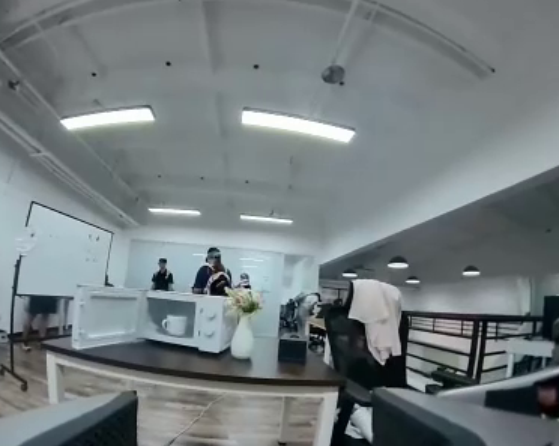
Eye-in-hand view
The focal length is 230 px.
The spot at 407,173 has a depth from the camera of 3.48 meters.
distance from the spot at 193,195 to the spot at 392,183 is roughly 4.97 meters
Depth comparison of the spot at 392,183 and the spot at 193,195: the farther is the spot at 193,195.
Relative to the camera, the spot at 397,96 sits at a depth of 2.96 meters.
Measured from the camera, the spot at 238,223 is 6.52 meters away.
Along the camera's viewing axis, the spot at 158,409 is 1.35 meters out.
